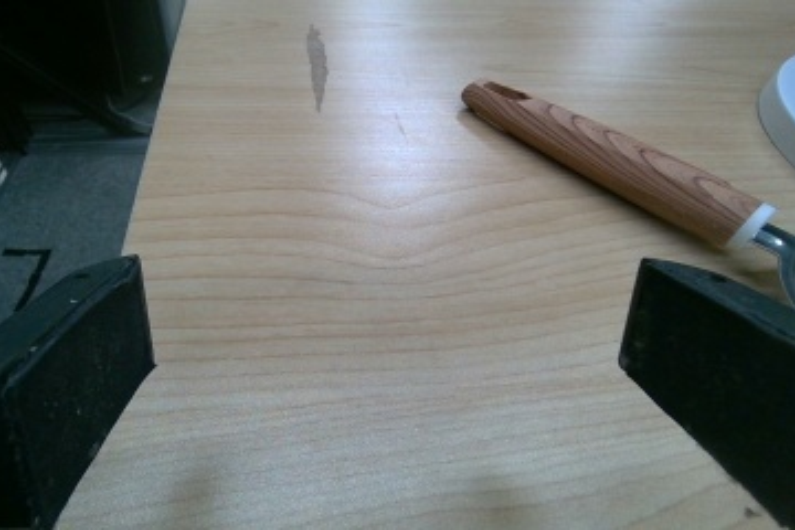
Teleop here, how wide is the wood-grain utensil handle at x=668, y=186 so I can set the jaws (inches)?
0.8
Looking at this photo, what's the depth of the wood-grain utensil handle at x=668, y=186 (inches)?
6.5
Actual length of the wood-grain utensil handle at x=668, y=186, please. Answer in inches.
4.7
